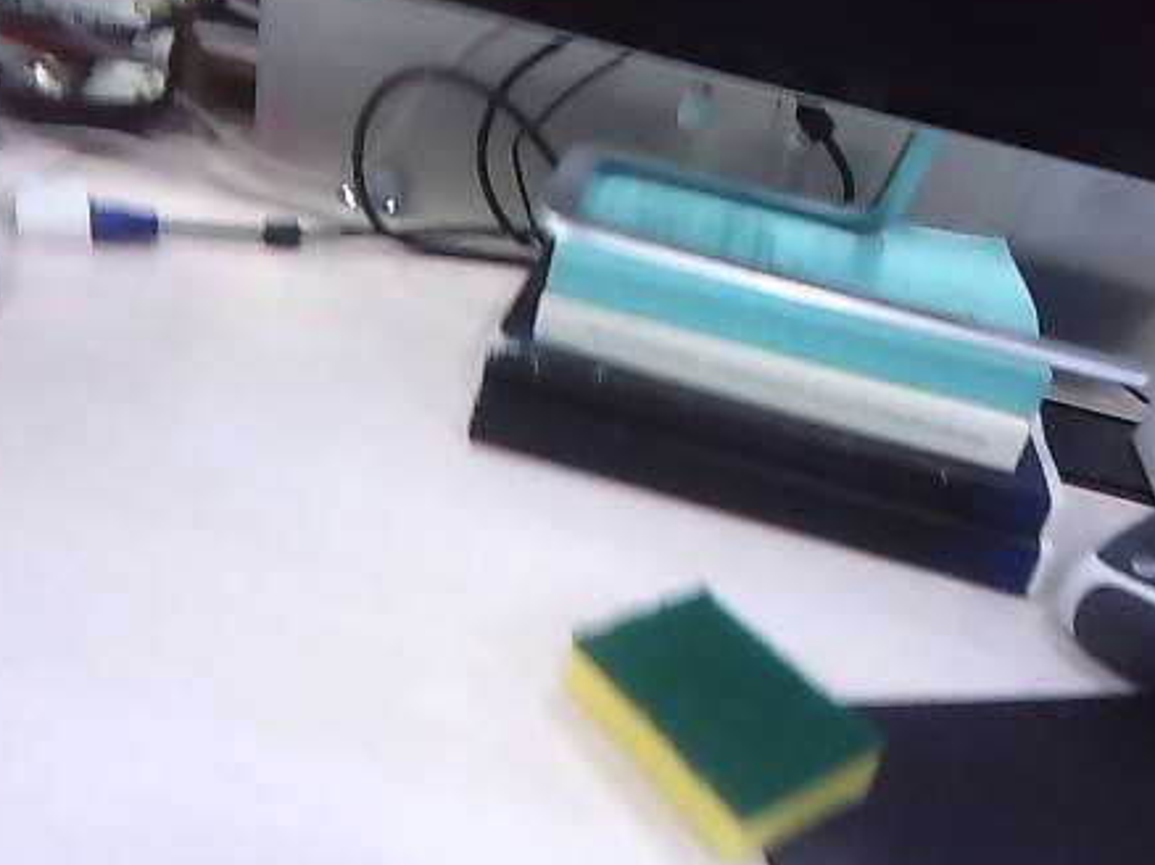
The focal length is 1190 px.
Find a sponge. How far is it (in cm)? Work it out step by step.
Pixel: (747, 747)
Endpoints: (623, 619), (821, 817)
Apparent size = √((821 - 623)² + (817 - 619)²) = 280 px
Real size ≈ 10.3 cm
Distance from the camera = focal length · real size / apparent size = 1190 · 10.3 / 280 = 43.8 cm
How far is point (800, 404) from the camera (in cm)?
60.0
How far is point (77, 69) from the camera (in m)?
0.84
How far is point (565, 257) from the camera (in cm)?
59.2
